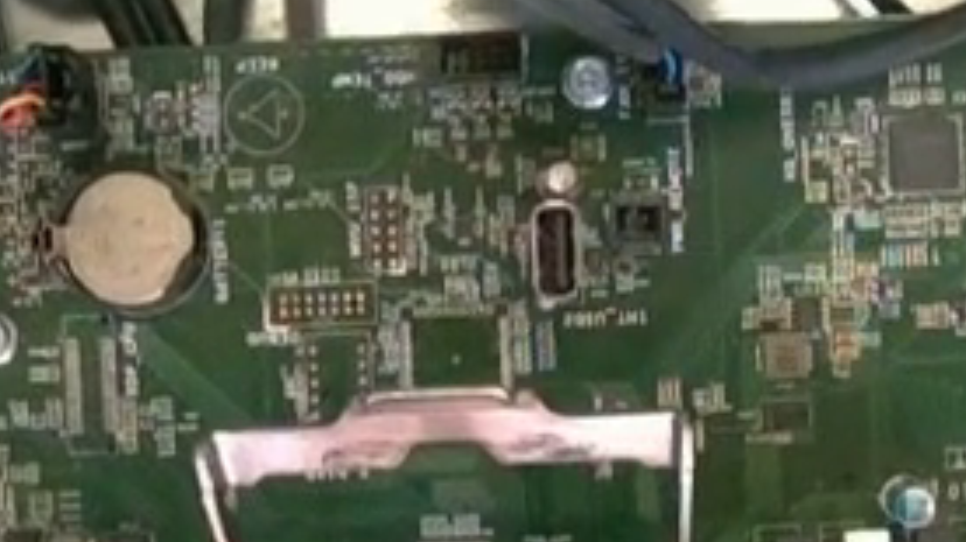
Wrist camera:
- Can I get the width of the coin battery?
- 0.021m
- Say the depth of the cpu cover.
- 0.216m
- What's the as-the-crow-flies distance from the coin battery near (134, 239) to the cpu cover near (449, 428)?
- 0.056m
